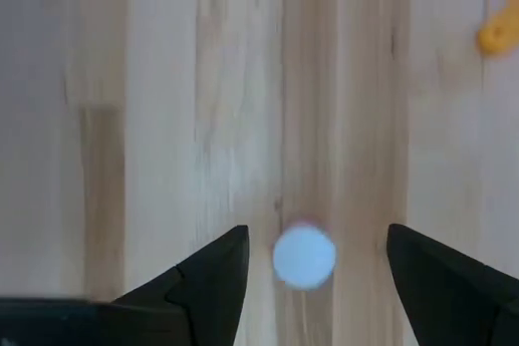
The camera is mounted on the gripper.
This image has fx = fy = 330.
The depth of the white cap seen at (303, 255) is 13.8 centimetres.
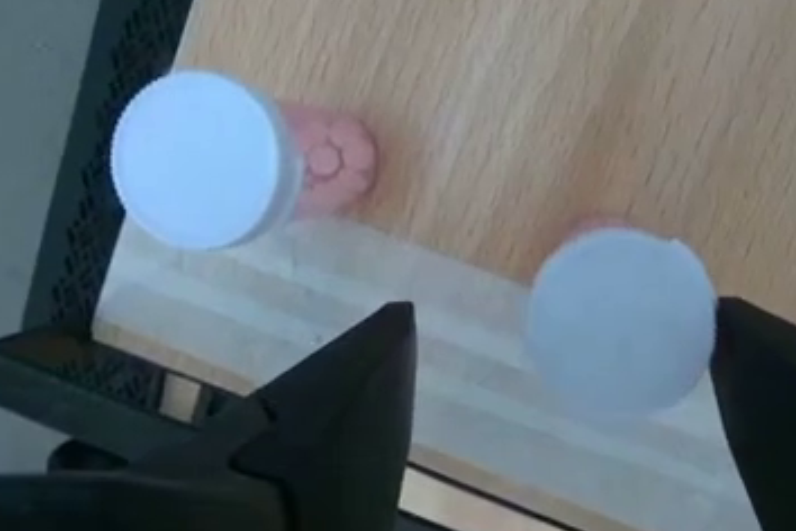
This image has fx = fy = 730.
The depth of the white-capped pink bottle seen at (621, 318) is 10.0 centimetres.
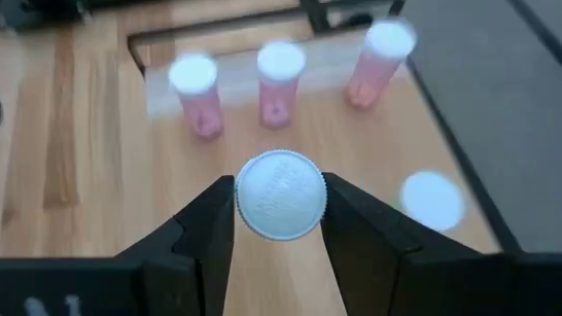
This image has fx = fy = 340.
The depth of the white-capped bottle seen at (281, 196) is 9.3 centimetres.
